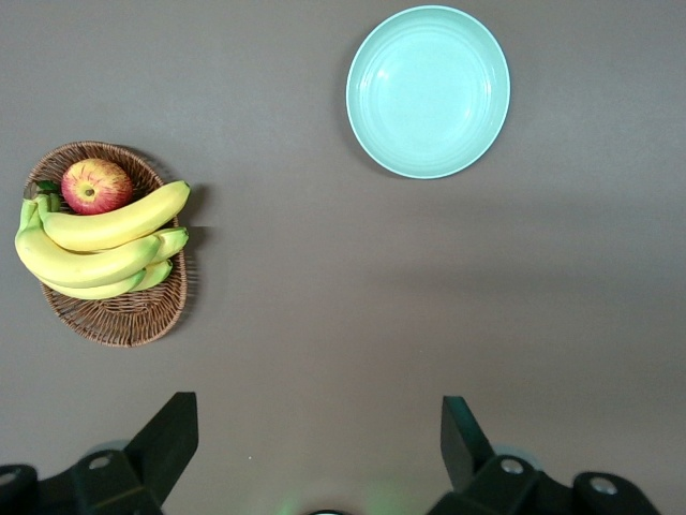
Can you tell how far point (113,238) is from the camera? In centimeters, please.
48.7 centimeters.
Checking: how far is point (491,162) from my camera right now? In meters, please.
0.544 meters.
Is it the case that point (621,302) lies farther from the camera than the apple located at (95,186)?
Yes.
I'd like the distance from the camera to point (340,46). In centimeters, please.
51.5 centimeters.
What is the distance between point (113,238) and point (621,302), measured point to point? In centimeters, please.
67.8 centimeters.
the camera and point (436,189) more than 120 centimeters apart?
No.
